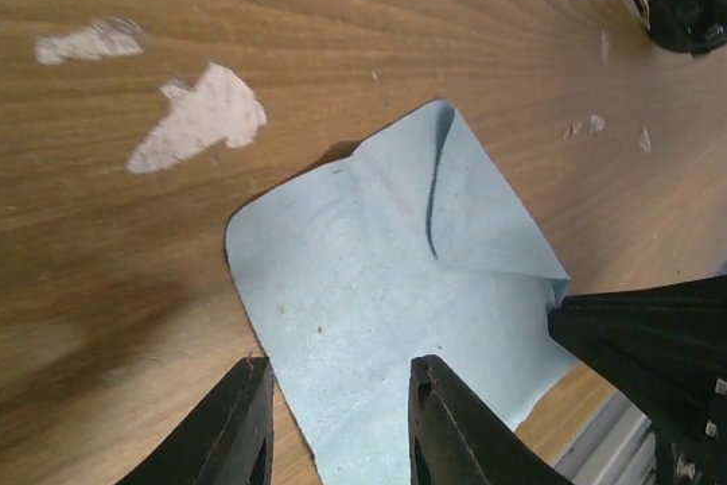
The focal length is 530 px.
| the light blue cloth at [400, 252] side relative to gripper (left/right) | right |
| fingers to the light blue cloth at [400, 252] forward along the tool axis | 64 mm |
